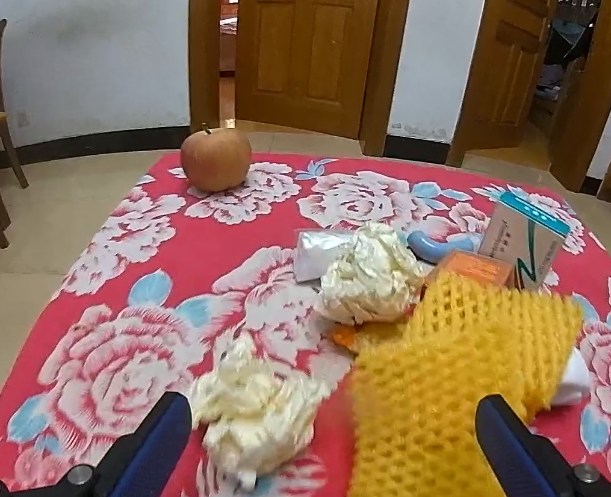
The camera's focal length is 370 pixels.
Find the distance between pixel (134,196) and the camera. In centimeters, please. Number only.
35.9
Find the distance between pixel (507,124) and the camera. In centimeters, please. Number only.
214.9
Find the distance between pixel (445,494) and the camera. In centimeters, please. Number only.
11.4
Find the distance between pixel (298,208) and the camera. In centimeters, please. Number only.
34.7
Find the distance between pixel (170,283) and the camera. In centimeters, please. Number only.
25.5
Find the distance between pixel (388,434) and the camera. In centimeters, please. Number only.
13.9
